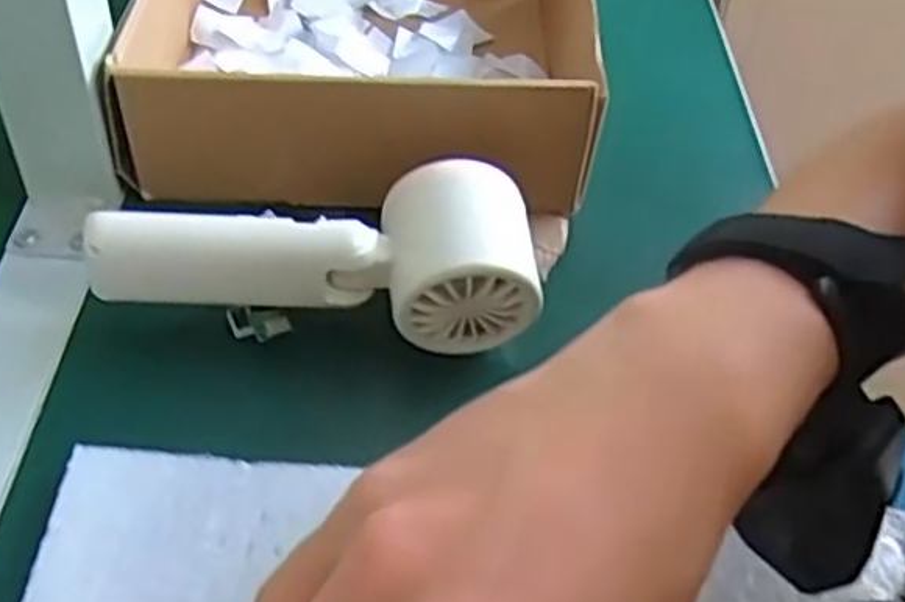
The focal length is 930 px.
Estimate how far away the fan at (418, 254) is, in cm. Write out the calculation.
Opposite edges: (91, 292), (529, 225)
Real span ≈ 16.7 cm
Span in the image = √((529 - 91)² + (292 - 225)²) = 443 px
Depth = focal length · real span / span in the image = 930 · 16.7 / 443 = 35.1 cm
